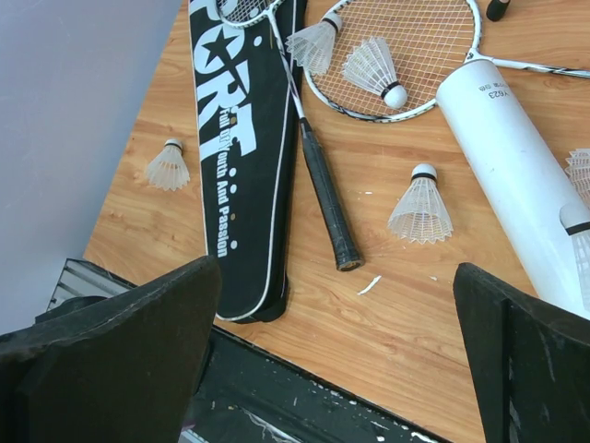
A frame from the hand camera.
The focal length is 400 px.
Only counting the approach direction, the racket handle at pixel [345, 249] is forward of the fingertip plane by 0.166 m.
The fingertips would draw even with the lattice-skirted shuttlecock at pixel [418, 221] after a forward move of 0.163 m.
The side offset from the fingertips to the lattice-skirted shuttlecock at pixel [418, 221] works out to 0.071 m right.
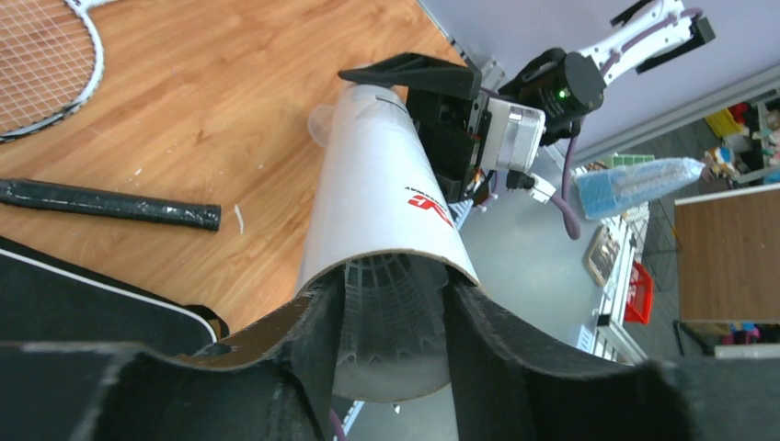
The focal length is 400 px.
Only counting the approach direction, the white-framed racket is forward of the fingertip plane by 0.294 m.
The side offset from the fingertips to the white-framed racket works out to 0.332 m left.
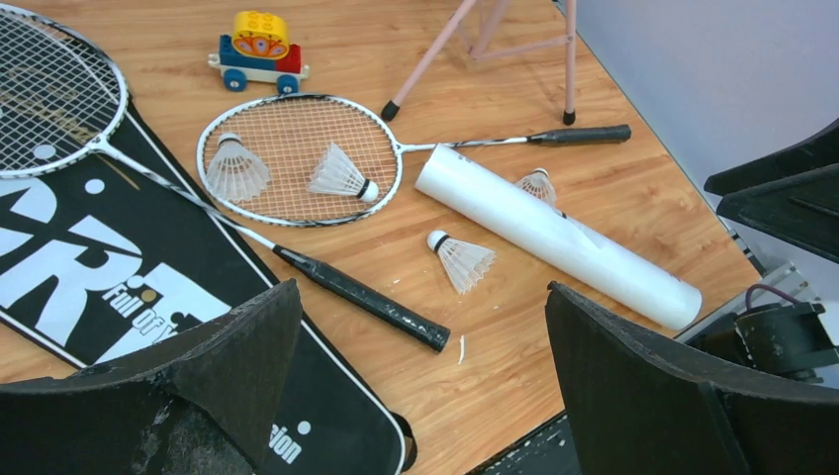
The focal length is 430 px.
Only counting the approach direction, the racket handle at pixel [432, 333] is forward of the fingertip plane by 0.129 m.
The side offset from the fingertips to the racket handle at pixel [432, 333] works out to 0.007 m right.
